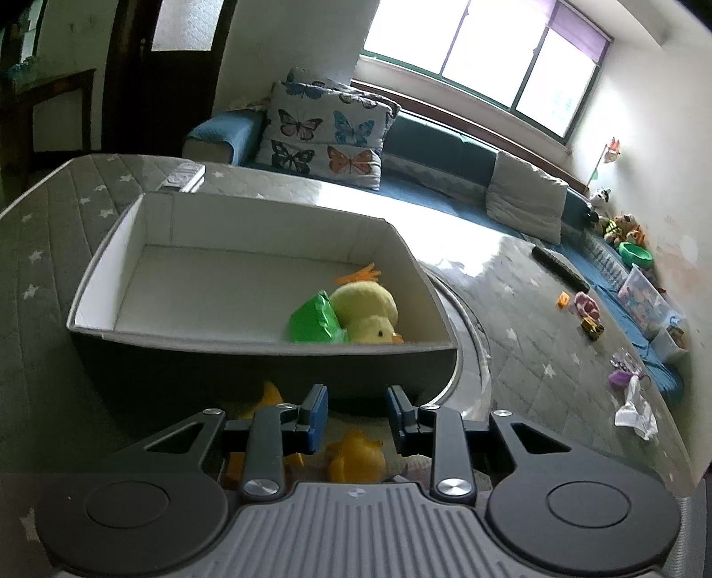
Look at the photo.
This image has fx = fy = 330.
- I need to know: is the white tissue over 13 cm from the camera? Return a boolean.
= true
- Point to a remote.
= (185, 175)
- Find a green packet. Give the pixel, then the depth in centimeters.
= (314, 320), 25.6 cm
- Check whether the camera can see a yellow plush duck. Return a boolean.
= true
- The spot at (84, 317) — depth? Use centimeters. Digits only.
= 16.0
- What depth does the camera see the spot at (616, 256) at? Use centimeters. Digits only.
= 168.2
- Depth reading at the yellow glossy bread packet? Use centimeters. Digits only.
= yellow glossy bread packet not found
